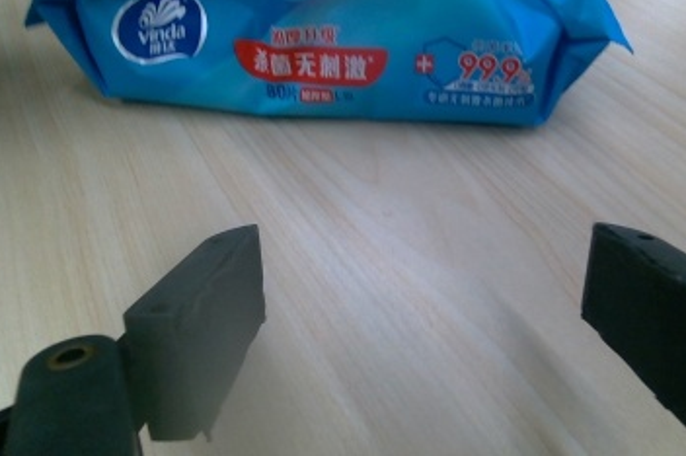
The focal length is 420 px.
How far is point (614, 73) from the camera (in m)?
0.189
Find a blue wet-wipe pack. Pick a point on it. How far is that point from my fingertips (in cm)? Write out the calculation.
Where the fingertips would meet: pixel (418, 254), depth ≈ 11.2 cm
Blue wet-wipe pack: pixel (470, 55), depth ≈ 15.1 cm
Ahead = object depth − fingertip depth = 15.1 − 11.2 = 3.9 cm
Right of the fingertips ≈ 2.2 cm
Down from the fingertips ≈ -6.8 cm
Distance = √(ahead² + right² + down²) = √(3.9² + 2.2² + (-6.8)²) = 8.1 cm
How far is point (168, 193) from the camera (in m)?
0.156
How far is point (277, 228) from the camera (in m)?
0.146
